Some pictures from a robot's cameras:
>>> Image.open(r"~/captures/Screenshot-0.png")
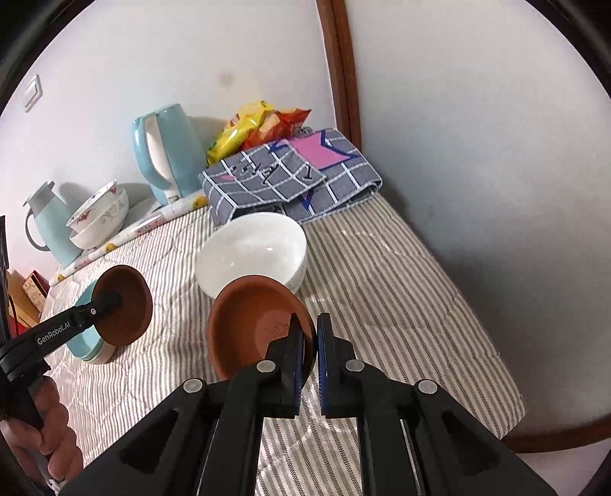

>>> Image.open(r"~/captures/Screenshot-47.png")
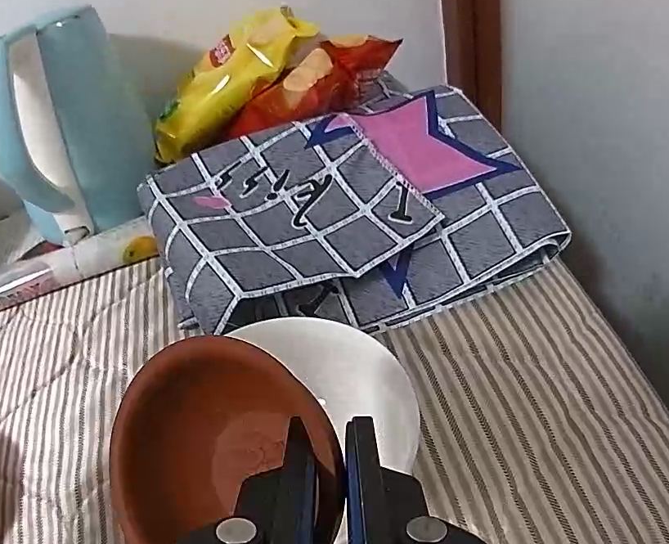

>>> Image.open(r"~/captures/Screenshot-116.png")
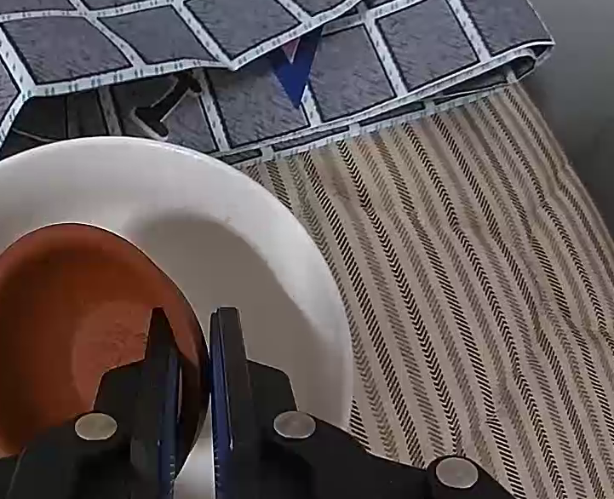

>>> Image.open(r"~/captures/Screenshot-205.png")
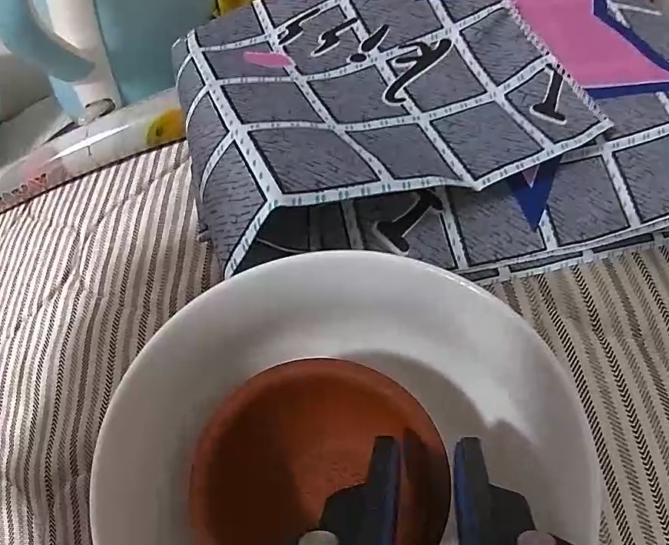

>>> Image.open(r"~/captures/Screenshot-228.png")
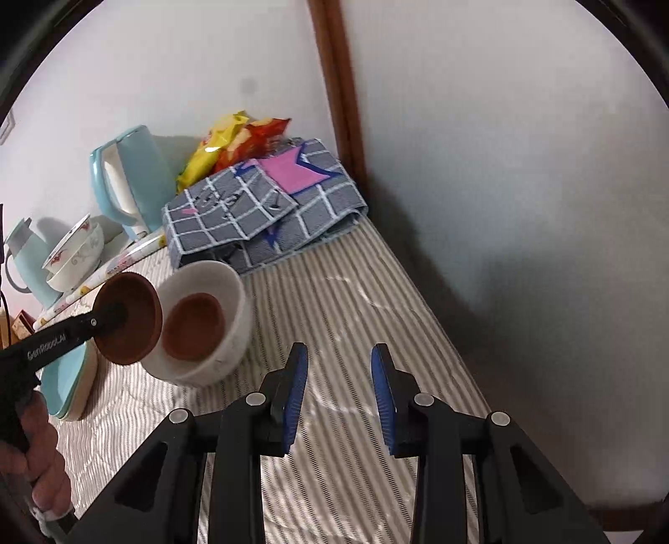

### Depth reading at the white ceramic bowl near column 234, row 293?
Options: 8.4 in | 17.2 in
8.4 in

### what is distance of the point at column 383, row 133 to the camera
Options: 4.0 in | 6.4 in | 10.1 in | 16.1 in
16.1 in

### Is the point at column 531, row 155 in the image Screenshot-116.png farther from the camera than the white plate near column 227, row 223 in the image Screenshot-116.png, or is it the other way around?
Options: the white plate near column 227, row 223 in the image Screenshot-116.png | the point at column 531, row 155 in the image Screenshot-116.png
the point at column 531, row 155 in the image Screenshot-116.png

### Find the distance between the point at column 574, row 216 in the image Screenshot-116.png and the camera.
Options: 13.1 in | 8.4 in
8.4 in

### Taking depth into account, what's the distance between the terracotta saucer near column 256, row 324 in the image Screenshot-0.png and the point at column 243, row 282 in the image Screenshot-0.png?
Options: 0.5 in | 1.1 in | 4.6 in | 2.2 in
1.1 in

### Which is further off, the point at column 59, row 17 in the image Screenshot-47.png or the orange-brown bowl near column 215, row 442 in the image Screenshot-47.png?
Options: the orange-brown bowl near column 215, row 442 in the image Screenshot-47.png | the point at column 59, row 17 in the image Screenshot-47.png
the point at column 59, row 17 in the image Screenshot-47.png

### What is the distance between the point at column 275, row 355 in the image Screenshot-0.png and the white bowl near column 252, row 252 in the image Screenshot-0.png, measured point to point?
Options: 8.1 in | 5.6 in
8.1 in

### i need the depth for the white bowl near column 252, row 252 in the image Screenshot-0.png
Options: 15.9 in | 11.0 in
11.0 in

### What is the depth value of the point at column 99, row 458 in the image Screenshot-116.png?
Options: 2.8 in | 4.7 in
2.8 in

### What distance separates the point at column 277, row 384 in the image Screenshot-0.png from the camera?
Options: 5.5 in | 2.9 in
2.9 in

